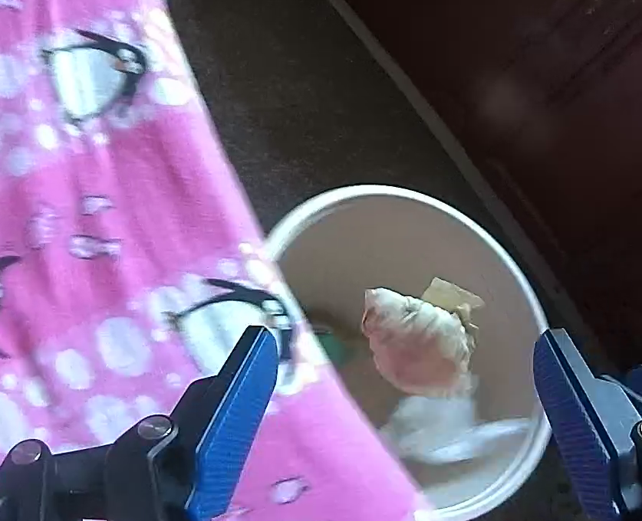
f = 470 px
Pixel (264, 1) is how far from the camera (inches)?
45.7
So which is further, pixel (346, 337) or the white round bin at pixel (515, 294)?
pixel (346, 337)
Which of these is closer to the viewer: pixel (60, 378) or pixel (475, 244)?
pixel (60, 378)
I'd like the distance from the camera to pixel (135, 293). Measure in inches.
7.3
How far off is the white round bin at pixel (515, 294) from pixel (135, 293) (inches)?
13.2
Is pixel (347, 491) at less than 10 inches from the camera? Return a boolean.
true
